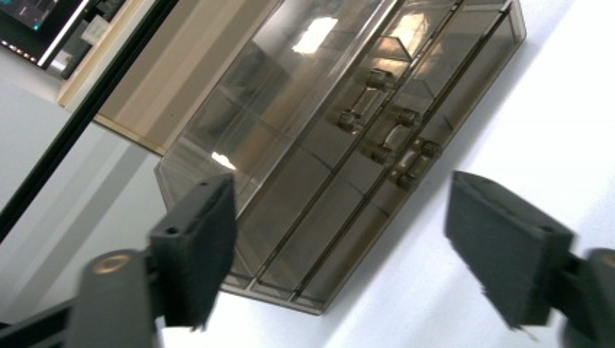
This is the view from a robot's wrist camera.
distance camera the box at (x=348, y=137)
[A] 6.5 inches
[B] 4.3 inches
[A] 6.5 inches

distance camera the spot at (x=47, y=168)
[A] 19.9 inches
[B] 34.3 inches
[B] 34.3 inches

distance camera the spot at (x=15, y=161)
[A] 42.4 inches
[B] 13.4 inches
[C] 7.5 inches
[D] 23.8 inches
[A] 42.4 inches

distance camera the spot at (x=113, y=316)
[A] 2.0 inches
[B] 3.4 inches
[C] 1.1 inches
[A] 2.0 inches

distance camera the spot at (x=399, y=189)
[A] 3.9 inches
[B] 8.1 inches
[B] 8.1 inches

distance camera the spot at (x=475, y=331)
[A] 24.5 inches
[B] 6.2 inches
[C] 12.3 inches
[B] 6.2 inches

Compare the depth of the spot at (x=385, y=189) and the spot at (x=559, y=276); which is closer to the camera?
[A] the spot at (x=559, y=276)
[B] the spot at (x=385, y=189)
[A] the spot at (x=559, y=276)

